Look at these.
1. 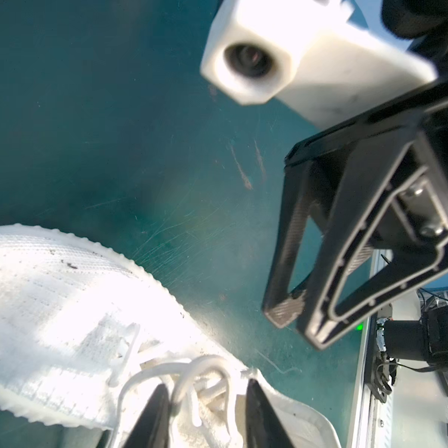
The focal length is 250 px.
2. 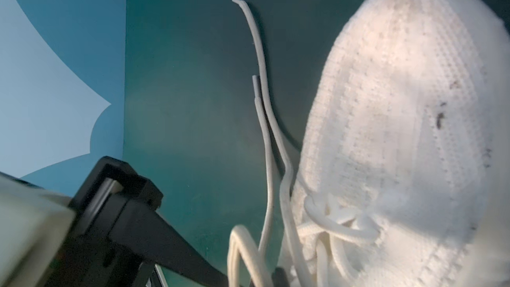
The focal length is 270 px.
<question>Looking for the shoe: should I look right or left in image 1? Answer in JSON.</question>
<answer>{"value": "left"}</answer>
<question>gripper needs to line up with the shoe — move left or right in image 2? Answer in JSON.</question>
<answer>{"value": "right"}</answer>
